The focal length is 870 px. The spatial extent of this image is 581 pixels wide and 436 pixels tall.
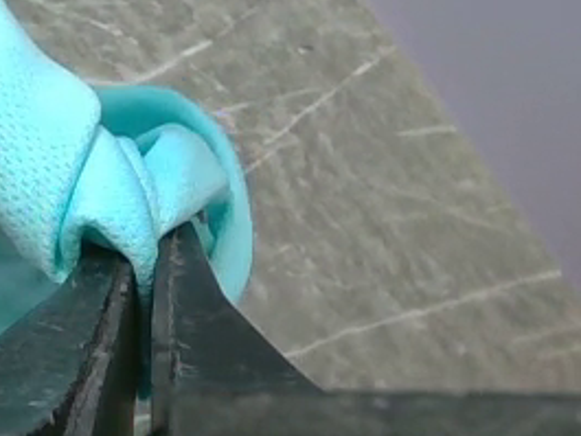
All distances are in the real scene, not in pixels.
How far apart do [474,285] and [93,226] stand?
63.3 centimetres

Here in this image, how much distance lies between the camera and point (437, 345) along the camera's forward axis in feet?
2.274

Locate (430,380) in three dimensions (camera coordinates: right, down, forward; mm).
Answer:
(103, 120, 679)

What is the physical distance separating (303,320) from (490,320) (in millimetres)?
163

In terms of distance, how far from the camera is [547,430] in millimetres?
35

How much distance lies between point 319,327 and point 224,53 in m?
0.237

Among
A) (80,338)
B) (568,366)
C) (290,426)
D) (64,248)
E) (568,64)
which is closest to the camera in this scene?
(290,426)

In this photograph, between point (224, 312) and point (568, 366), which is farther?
point (568, 366)

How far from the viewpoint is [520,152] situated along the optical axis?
0.751 metres

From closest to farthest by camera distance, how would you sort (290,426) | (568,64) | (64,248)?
1. (290,426)
2. (64,248)
3. (568,64)

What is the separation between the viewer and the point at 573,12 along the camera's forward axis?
0.658 meters

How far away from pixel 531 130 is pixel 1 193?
2.160 ft

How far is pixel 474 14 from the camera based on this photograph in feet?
2.371

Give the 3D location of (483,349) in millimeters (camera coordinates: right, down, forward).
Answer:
(148, 101, 709)

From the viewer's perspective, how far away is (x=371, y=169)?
731mm

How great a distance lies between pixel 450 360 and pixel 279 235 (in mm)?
162

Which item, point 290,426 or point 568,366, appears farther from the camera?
point 568,366

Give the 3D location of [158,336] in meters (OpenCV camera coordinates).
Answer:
(-0.014, 0.013, 0.093)

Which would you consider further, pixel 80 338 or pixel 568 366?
pixel 568 366

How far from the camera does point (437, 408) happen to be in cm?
3.5

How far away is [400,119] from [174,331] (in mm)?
686

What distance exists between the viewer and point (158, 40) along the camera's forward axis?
693mm

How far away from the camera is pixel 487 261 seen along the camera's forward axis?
29.26 inches
